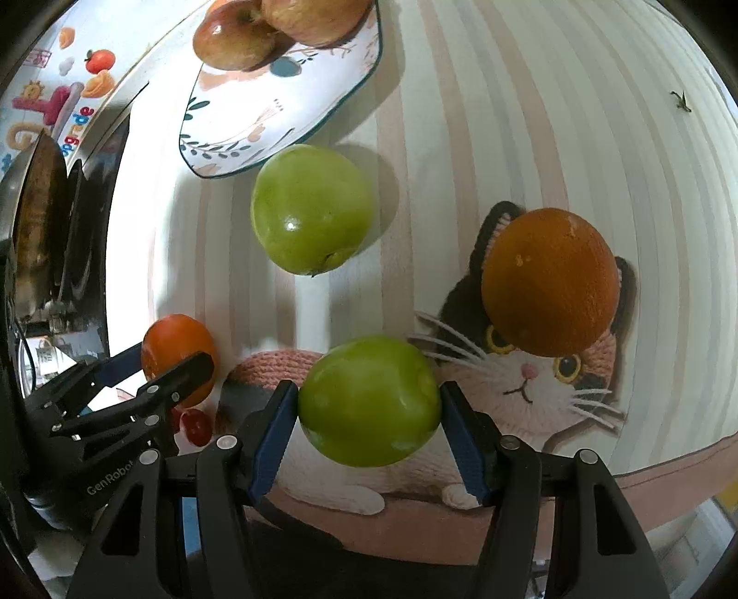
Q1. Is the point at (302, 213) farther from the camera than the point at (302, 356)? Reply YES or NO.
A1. NO

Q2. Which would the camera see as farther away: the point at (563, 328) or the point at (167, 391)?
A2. point at (167, 391)

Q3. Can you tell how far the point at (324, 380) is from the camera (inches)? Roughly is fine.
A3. 4

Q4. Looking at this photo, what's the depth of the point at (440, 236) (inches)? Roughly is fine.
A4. 5

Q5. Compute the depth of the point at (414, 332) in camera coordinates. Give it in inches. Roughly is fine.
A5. 6

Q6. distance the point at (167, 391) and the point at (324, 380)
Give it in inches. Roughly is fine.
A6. 3

